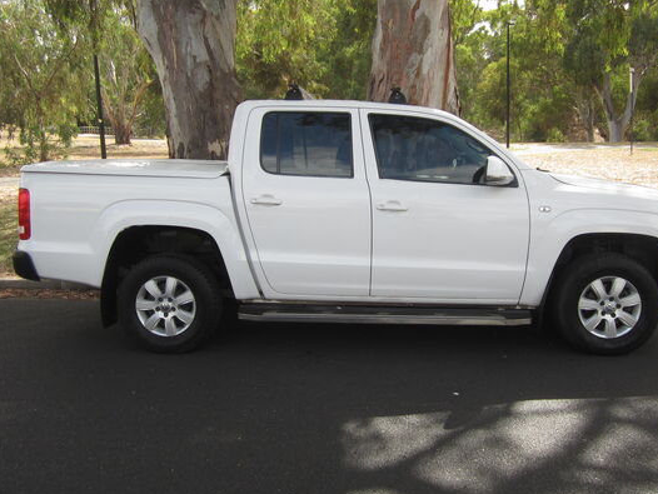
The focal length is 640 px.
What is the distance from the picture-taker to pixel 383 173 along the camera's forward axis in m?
4.84

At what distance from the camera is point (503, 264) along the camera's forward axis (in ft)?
15.7

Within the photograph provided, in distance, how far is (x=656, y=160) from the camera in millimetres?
21106

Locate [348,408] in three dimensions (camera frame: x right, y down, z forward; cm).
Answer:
(13, 103, 410)

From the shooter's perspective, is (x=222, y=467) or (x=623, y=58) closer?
(x=222, y=467)

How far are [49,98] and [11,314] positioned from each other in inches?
663

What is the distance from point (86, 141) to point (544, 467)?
53039 mm

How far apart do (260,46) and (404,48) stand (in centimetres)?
2066

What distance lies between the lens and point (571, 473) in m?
3.30

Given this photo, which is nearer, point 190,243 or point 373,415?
point 373,415

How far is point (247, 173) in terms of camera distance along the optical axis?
16.1 ft

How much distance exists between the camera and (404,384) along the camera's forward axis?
4479 mm

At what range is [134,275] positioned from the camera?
4968 millimetres

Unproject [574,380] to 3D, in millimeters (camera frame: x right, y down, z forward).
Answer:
(1741, 947, 4481)

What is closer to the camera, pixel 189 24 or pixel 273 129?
pixel 273 129

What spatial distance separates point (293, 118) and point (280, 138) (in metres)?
0.20

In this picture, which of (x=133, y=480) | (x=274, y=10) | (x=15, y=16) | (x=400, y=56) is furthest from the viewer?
(x=15, y=16)

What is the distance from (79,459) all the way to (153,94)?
3728 cm

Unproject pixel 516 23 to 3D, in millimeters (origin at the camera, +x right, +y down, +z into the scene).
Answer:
(8932, -10696, 29879)

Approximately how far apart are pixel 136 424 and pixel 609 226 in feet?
11.7

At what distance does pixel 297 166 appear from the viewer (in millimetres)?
4921

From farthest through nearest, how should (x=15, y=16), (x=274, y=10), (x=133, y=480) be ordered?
(x=15, y=16) → (x=274, y=10) → (x=133, y=480)

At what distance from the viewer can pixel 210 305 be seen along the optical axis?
497cm
